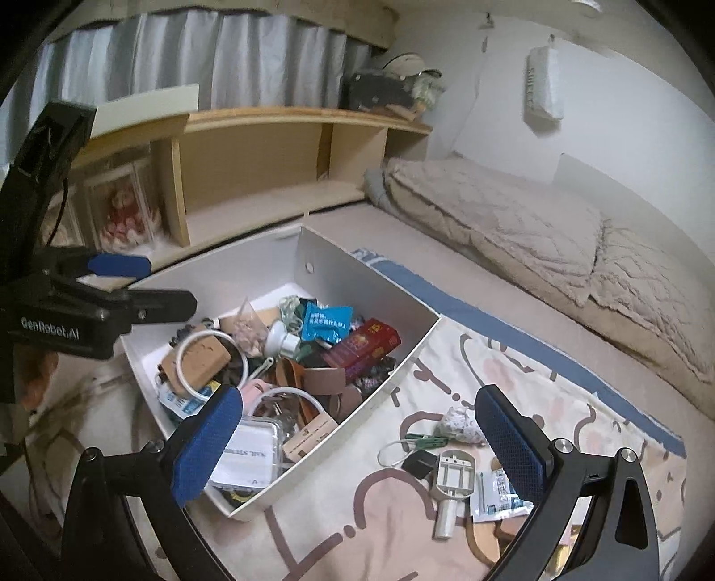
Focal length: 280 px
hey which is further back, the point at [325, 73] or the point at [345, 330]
the point at [325, 73]
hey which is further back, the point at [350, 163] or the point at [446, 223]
the point at [350, 163]
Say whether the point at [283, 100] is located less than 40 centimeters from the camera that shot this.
no
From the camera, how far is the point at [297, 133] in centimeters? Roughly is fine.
I'd say 82 centimeters.
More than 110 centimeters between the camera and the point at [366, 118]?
no
